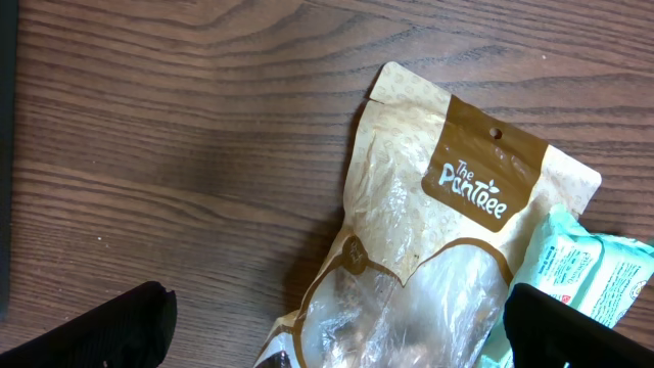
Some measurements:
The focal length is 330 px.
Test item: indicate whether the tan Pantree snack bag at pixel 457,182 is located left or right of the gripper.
Looks like right.
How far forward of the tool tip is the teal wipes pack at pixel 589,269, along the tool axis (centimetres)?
It's 7.2 centimetres.
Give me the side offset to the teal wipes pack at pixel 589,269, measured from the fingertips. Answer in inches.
For the teal wipes pack at pixel 589,269: 5.7 inches to the right.
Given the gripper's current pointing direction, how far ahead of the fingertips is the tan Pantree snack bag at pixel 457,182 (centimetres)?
Estimated 9.4 centimetres.
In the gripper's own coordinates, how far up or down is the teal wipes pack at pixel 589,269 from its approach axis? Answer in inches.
The up/down offset of the teal wipes pack at pixel 589,269 from the tool axis, in the end effector's frame, is 1.9 inches down.
